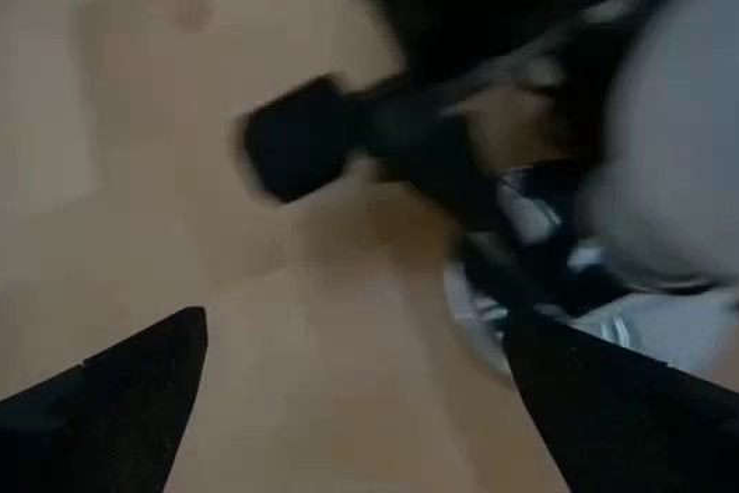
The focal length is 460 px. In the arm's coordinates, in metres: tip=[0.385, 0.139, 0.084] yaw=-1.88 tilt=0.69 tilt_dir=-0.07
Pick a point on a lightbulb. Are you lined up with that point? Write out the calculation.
Lightbulb: at (687, 171)
Where the gripper would land, going straight down: (378, 350)
Error right in the image ≈ 0.052 m
Error up in the image ≈ 0.015 m
Image right, in the arm's axes = (cos(yaw), sin(yaw)) = (cos(-1.88), sin(-1.88)) = (-0.304, -0.953)
Image up, in the arm's axes = (-sin(yaw), cos(yaw)) = (0.953, -0.304)
Move = error right × image right + error up × image up = 0.052 × (-0.304, -0.953) + 0.015 × (0.953, -0.304) = (-0.002, -0.054) m
Target = tip + move = (0.385, 0.139) + (-0.002, -0.054) = (0.383, 0.085) m
Distance to move = √((-0.002)² + (-0.054)²) = 0.054 m
Lined up (within 0.02 m)? 0.054 ≥ 0.02, so no
